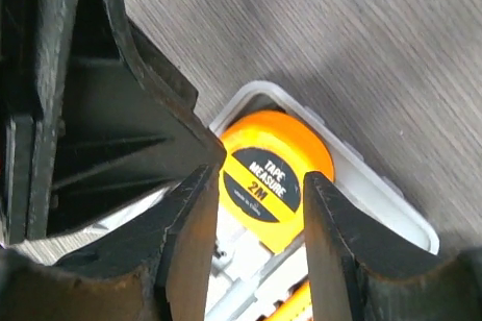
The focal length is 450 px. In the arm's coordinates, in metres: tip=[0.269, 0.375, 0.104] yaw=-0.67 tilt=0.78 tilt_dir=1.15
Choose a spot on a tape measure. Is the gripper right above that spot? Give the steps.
Tape measure: pixel (276, 149)
Where the gripper would land: (288, 149)
Error right in the image ≈ -0.005 m
Error up in the image ≈ 0.000 m
Image right, in the arm's axes = (cos(yaw), sin(yaw)) = (cos(-0.67), sin(-0.67)) = (0.784, -0.621)
Image up, in the arm's axes = (-sin(yaw), cos(yaw)) = (0.621, 0.784)
Move = error right · image right + error up · image up = -0.005 · (0.784, -0.621) + 0.000 · (0.621, 0.784) = (-0.004, 0.003) m
New position = tip + move = (0.269, 0.375) + (-0.004, 0.003) = (0.265, 0.378) m
Length of the move = √((-0.004)² + 0.003²) = 0.005 m
Lined up (within 0.02 m)? 0.005 < 0.02, so yes
